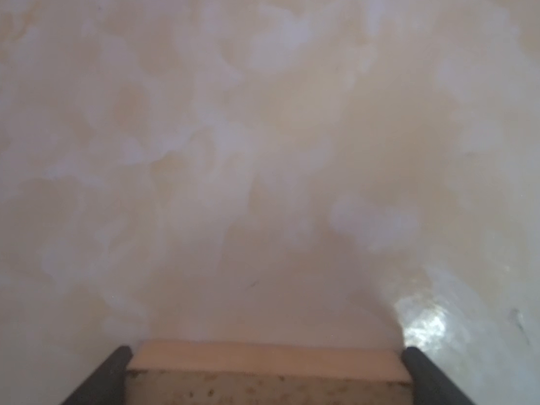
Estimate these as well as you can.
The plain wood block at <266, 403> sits 0.5 in from the gripper's fingertips.
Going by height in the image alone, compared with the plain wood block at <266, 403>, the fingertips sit higher.
